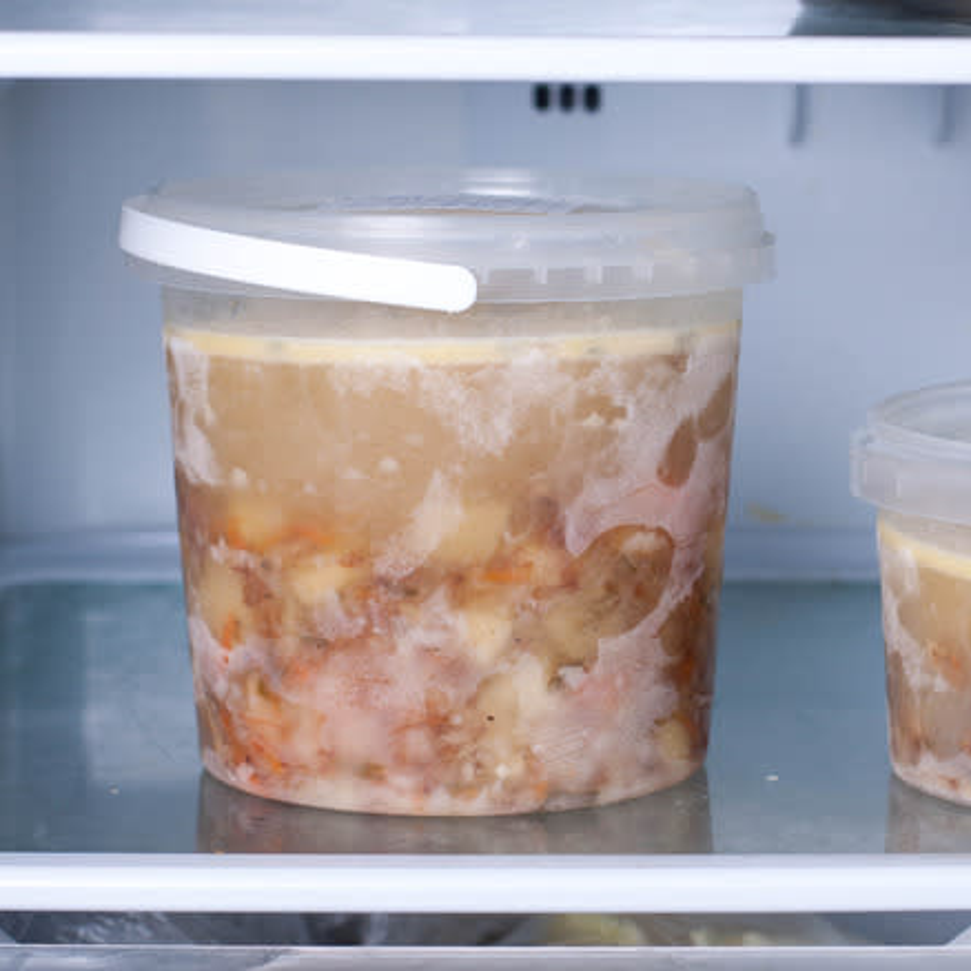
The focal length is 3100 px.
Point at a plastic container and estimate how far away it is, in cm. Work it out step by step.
Position in the image: (453, 477)
Opposite edges: (440, 176), (462, 814)
Size in pixels = √((462 − 440)² + (814 − 176)²) = 638 px
Actual size ≈ 14.4 cm
Distance = focal length × actual size ÷ size in pixels = 3100 × 14.4 ÷ 638 = 70.0 cm
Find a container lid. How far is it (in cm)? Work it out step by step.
Position in the image: (451, 236)
Opposite edges: (118, 236), (770, 240)
Size in pixels = √((770 − 118)² + (240 − 236)²) = 652 px
Actual size ≈ 14.6 cm
Distance = focal length × actual size ÷ size in pixels = 3100 × 14.6 ÷ 652 = 69.4 cm
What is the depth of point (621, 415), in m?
0.701
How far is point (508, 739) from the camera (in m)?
0.713
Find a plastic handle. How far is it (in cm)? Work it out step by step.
Position in the image: (295, 264)
Opposite edges: (118, 233), (477, 295)
Size in pixels = √((477 − 118)² + (295 − 233)²) = 364 px
Actual size ≈ 7.8 cm
Distance = focal length × actual size ÷ size in pixels = 3100 × 7.8 ÷ 364 = 66.4 cm
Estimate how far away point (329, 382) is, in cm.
68.8
